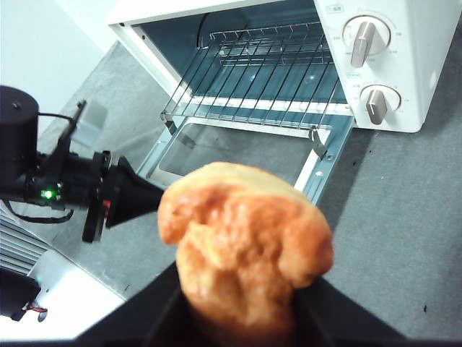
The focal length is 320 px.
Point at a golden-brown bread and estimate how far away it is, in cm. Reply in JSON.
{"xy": [242, 254], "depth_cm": 7.8}
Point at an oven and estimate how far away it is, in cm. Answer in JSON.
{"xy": [404, 65], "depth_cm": 26.9}
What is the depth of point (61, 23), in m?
1.299
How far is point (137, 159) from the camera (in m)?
0.583
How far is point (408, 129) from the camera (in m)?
0.333
